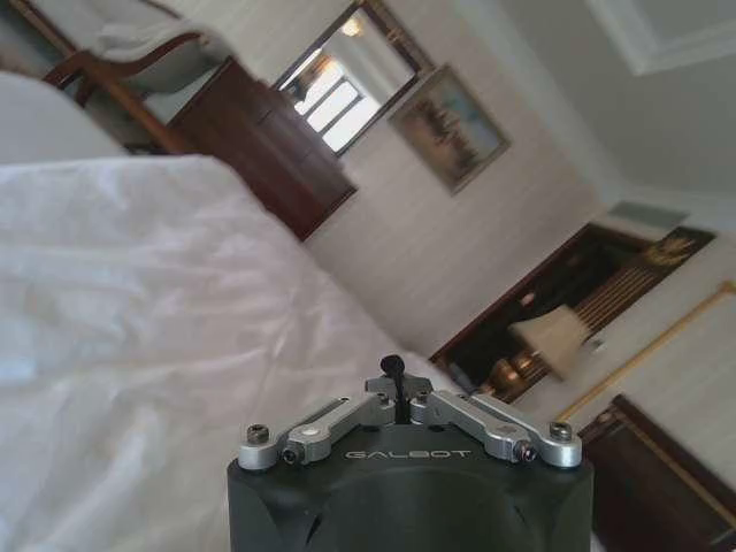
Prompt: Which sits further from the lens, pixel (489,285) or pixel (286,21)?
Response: pixel (489,285)

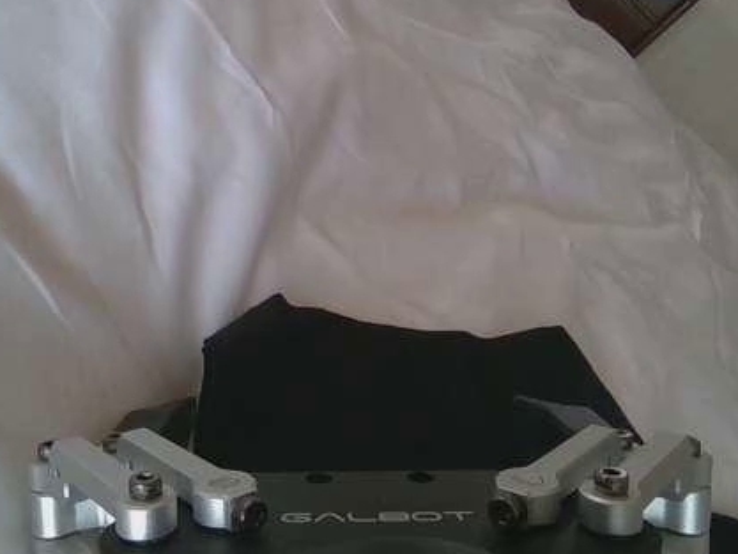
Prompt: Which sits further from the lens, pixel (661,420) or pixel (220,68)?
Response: pixel (661,420)

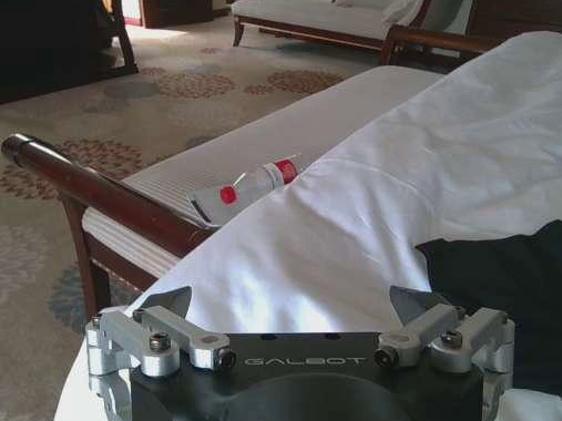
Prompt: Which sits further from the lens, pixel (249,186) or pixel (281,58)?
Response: pixel (281,58)

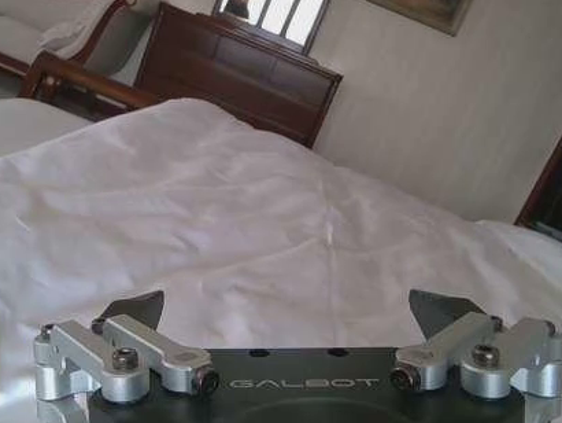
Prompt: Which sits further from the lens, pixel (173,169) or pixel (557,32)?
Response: pixel (557,32)

